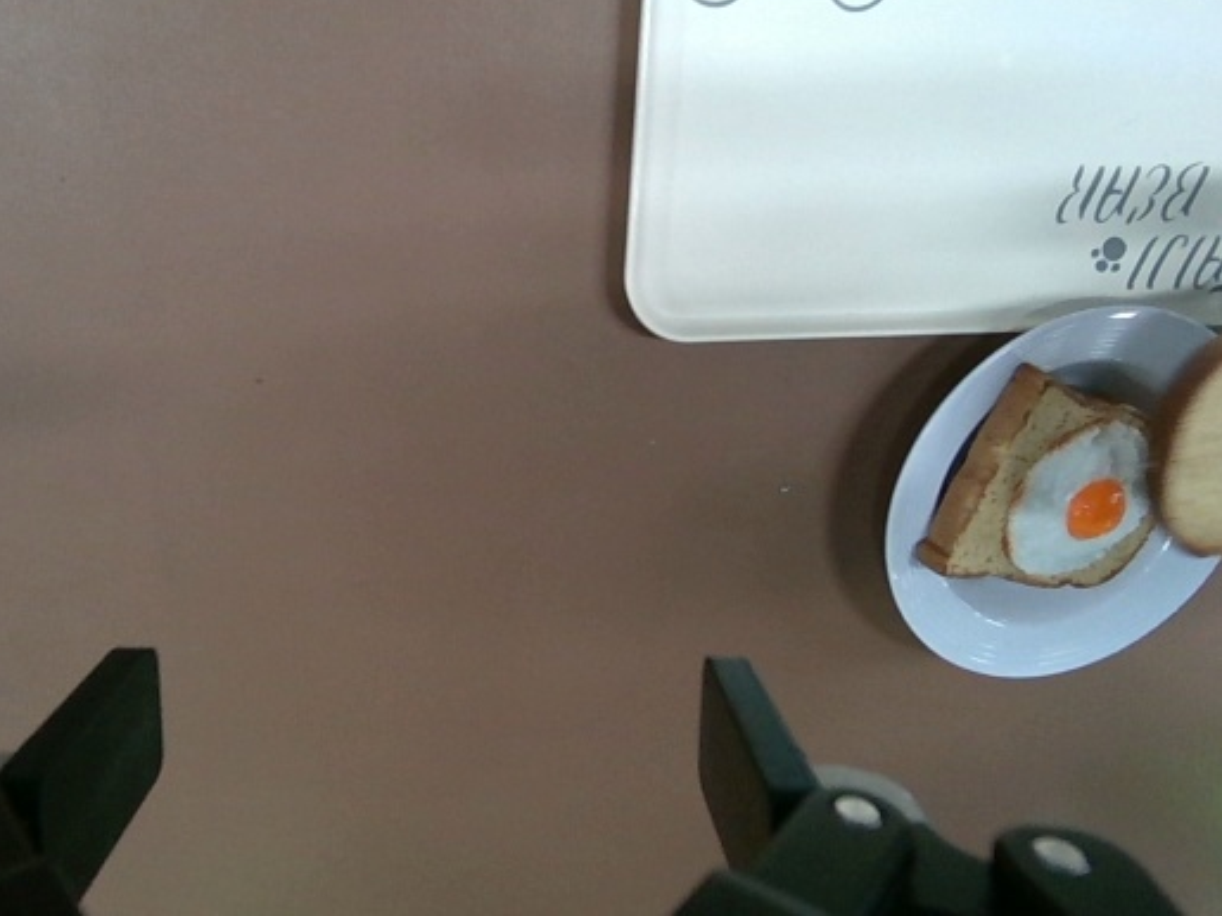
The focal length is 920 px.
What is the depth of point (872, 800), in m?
0.106
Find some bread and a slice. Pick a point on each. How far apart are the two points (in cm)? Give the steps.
Bread: pixel (1199, 428), depth ≈ 44.6 cm
Slice: pixel (1083, 440), depth ≈ 46.4 cm
Offset in the image plane ≈ 4.6 cm
Depth offset = 46.4 - 44.6 = 1.8 cm
Total distance = √(offset in the image plane² + depth offset²) = √(4.6² + 1.8²) = 4.9 cm
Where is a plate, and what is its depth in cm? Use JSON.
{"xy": [1002, 630], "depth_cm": 51.4}
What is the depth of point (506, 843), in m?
0.540
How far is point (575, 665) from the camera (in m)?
0.509
